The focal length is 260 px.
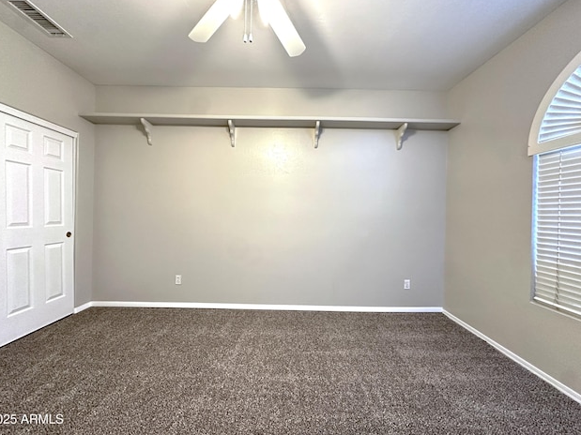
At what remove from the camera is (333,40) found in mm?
2159

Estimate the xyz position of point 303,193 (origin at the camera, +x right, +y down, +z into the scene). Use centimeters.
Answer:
(15, -28, 309)

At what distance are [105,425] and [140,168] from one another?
2.49 metres

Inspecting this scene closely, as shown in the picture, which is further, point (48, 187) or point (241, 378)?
point (48, 187)

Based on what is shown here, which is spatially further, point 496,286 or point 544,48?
point 496,286

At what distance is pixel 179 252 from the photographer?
309cm

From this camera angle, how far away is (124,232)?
121 inches

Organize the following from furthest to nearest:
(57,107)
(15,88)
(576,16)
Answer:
(57,107)
(15,88)
(576,16)

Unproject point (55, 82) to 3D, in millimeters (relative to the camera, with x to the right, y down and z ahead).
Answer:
(-2287, -1323, 2524)

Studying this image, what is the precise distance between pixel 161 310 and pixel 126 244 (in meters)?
0.89

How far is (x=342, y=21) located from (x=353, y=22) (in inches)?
3.5

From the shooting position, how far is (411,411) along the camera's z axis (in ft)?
5.11

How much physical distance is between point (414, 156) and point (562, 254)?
165 cm

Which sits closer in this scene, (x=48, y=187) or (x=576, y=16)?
(x=576, y=16)

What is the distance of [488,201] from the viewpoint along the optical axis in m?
2.42

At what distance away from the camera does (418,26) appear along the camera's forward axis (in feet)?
6.48

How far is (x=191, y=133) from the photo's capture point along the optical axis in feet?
9.98

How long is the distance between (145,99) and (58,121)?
0.87 meters

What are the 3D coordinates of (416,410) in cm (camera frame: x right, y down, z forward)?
(74, 113, 156)

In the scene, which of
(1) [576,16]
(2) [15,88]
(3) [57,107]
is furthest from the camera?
(3) [57,107]

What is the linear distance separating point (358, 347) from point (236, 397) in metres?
1.11

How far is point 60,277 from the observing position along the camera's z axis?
2.68 metres

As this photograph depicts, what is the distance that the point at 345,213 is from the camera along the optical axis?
3.09 meters
